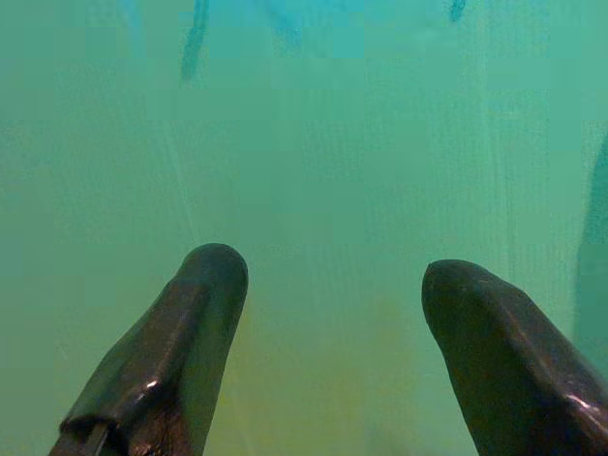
Which is nearer to the camera, would you say: the surface at (332, 426) or the surface at (488, 435)? Tell me briefly. The surface at (488, 435) is closer.
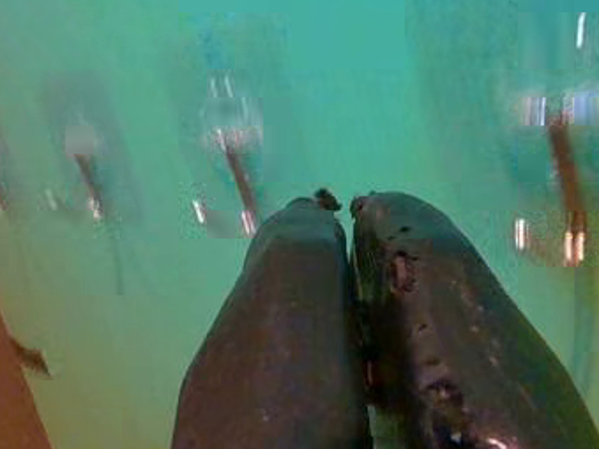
Which is nearer to the camera, would you say: the surface at (516, 38) or the surface at (495, 432)? Tell me briefly. The surface at (495, 432) is closer.
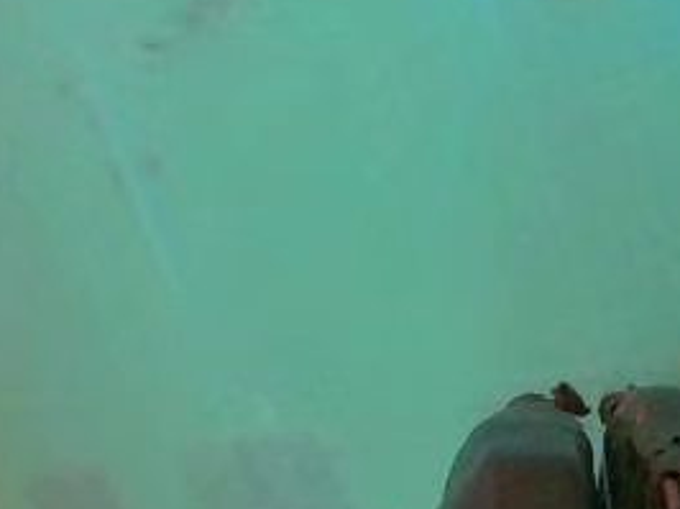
Which is nearer to the camera, would you say: the surface at (665, 466) or the surface at (479, 241)? Tell me briefly. The surface at (665, 466) is closer.
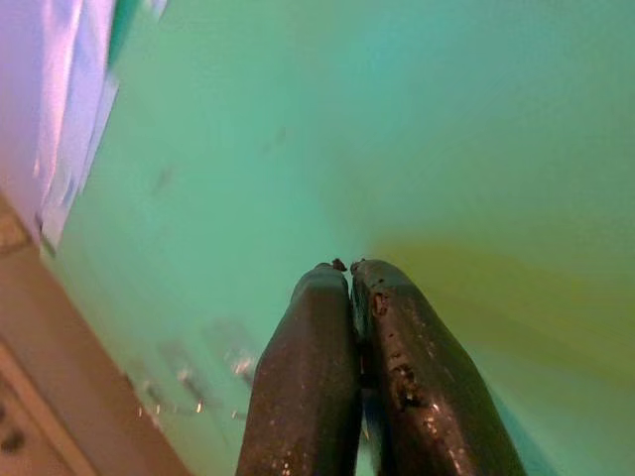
Which is nearer to the camera, would you say: the surface at (396, 67) or the surface at (121, 20)? Tell me briefly. The surface at (396, 67) is closer.
